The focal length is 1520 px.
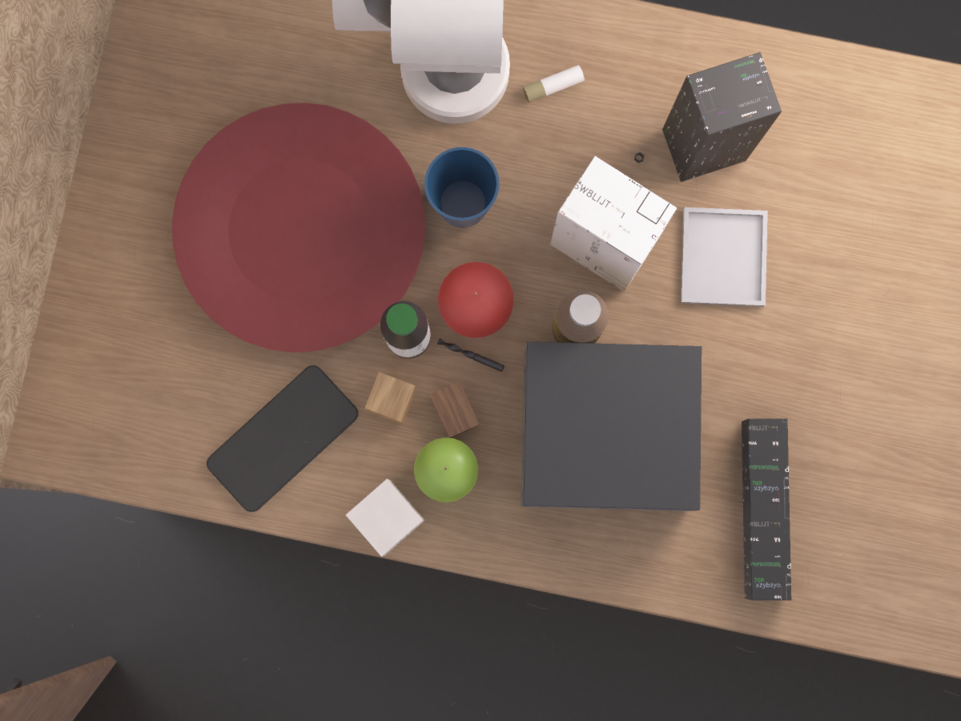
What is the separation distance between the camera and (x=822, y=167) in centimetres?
164.0

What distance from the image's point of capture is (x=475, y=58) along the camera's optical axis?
4.380 feet

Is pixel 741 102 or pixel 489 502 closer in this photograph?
pixel 741 102

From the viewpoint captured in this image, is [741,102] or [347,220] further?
[347,220]

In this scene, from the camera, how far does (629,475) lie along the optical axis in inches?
59.41

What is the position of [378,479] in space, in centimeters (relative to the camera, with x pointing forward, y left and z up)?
(160.4, 10.8, -12.6)

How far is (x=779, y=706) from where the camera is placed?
2.32 meters

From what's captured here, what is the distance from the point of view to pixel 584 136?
164.4cm

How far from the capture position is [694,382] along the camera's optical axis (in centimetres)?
151.9

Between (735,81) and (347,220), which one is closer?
(735,81)

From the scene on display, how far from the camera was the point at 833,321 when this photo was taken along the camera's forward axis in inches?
63.86

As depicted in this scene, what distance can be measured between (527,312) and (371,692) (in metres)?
0.92

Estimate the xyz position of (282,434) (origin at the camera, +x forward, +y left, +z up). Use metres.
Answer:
(1.601, 0.209, -0.078)

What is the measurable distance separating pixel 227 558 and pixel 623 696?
0.64 m

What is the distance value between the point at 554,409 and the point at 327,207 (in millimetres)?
340

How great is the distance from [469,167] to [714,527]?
0.46 meters

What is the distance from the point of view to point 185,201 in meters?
1.62
